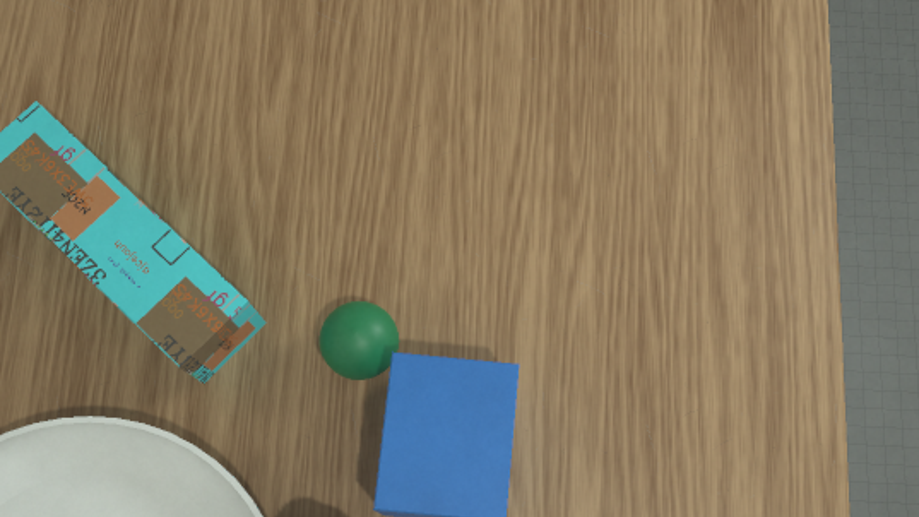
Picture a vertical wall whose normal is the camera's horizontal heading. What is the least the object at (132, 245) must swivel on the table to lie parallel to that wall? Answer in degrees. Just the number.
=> 43
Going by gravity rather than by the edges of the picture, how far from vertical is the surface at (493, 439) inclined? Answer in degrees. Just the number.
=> 90
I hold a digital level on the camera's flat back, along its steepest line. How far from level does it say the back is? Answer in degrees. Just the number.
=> 18
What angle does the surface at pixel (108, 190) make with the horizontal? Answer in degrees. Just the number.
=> 0
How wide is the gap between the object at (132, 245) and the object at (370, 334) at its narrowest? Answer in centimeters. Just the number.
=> 3.6
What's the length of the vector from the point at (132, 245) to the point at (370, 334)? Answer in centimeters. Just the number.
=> 13.3
